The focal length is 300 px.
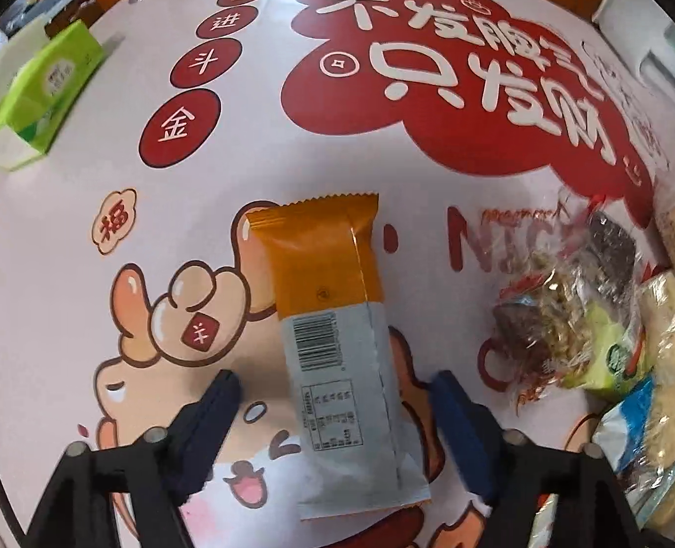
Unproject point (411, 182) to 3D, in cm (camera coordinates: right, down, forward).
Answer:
(3.6, -4.5, 13.9)

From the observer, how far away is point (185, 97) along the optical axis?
0.155 metres

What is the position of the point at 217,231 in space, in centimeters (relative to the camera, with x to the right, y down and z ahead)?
(-5.5, -2.0, 13.2)

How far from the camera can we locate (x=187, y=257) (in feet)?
0.423

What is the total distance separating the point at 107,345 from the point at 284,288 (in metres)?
0.102

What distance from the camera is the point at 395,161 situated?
141 mm

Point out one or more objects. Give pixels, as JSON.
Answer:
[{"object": "white appliance", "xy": [669, 61]}, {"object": "green tissue box", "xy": [38, 90]}]

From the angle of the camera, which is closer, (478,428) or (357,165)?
(478,428)

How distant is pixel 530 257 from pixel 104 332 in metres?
0.203

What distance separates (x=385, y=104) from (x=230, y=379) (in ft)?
0.521

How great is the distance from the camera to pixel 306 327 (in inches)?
4.08

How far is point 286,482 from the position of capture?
4.17 inches

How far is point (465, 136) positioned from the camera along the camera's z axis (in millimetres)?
147

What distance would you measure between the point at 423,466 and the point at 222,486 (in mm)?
90

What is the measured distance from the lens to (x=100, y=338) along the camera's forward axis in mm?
119

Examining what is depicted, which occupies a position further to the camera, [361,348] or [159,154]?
[159,154]

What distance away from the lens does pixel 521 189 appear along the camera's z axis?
0.140 m

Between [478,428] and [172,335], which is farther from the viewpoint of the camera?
[172,335]
